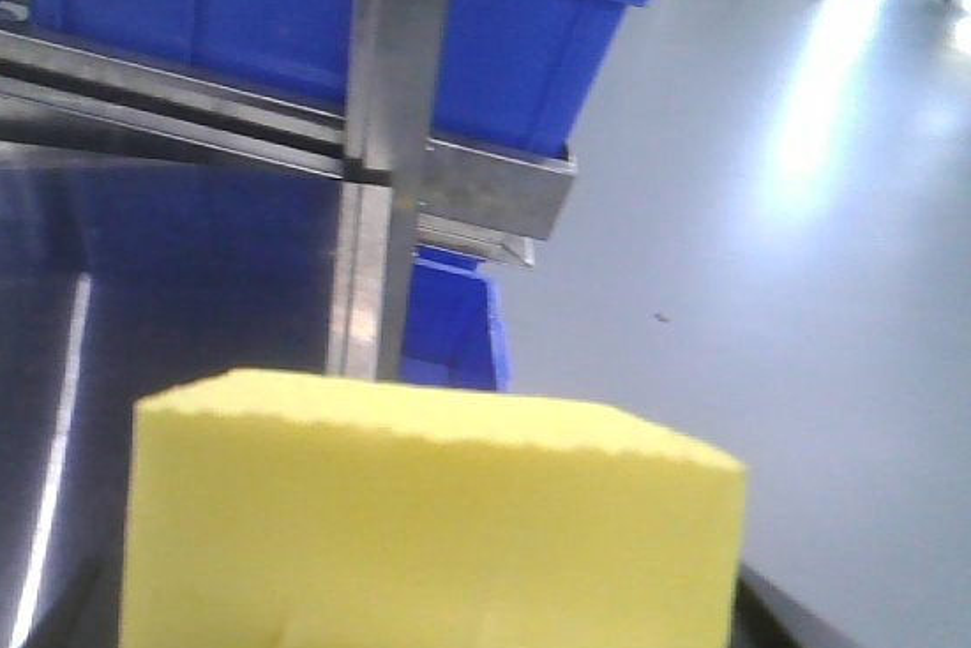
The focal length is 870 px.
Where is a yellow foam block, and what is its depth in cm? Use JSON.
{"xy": [424, 601], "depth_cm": 7.7}
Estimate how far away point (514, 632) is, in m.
0.077
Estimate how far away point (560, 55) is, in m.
0.699
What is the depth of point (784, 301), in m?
2.675
